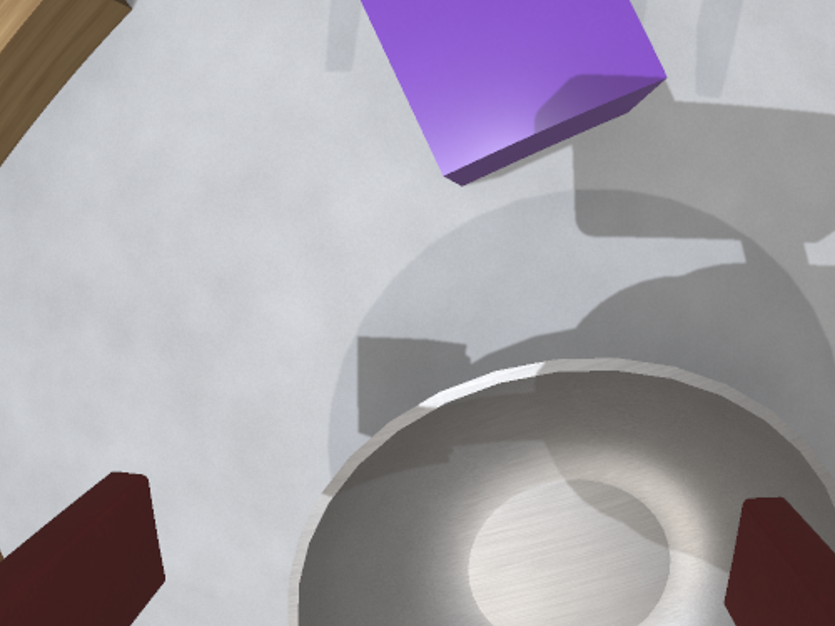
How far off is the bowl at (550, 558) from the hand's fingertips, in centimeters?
12.6 cm
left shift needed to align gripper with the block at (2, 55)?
yes
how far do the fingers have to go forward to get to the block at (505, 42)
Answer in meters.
0.059 m
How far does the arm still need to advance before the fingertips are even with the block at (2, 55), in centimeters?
7.9 cm
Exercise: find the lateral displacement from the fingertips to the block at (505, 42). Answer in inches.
right: 0.4 in
